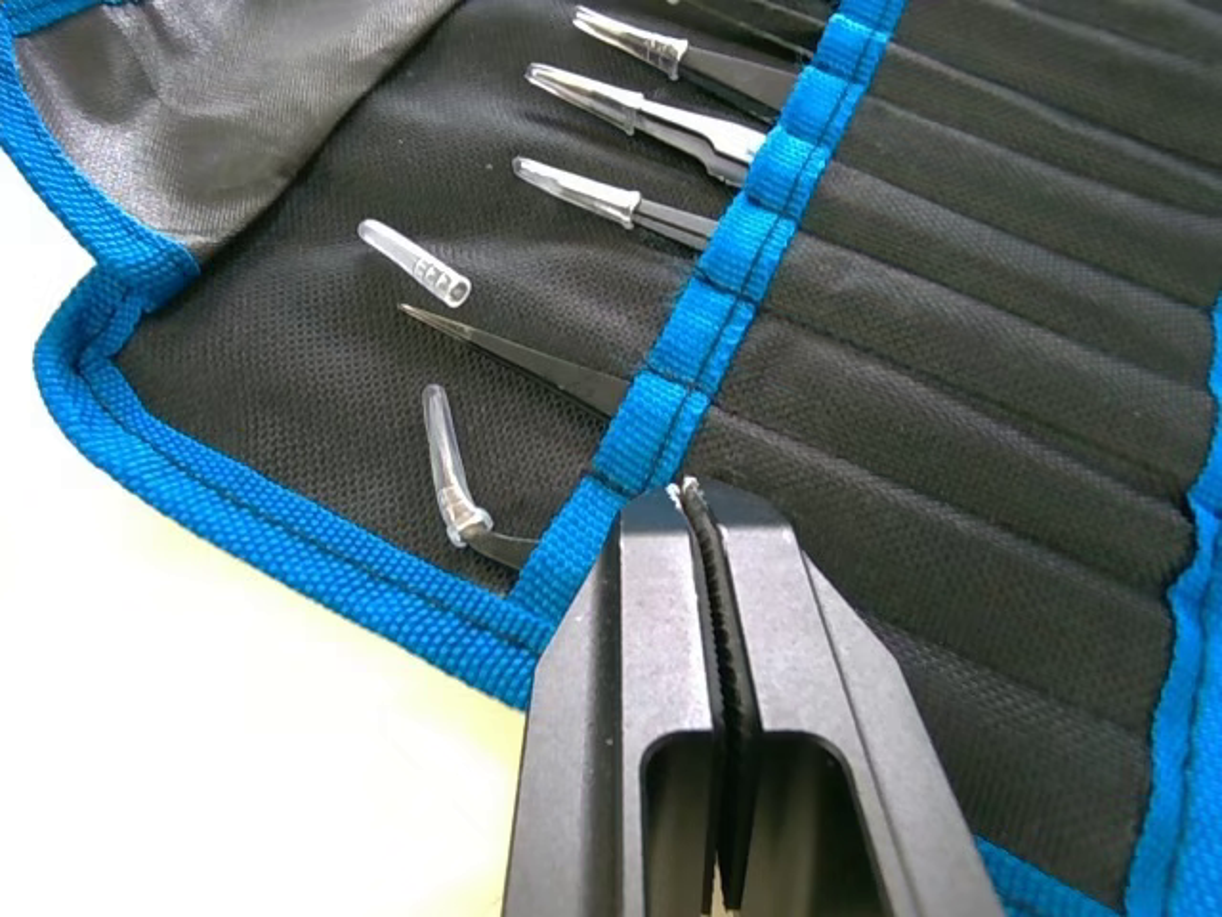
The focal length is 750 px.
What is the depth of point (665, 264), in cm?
13.3
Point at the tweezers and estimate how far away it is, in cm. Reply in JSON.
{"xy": [621, 205], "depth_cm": 13.6}
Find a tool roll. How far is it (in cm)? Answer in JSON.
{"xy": [936, 339], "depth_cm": 12.5}
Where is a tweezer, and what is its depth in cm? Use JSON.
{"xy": [722, 144], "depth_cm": 14.2}
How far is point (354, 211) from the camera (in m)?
0.136
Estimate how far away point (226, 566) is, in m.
0.111
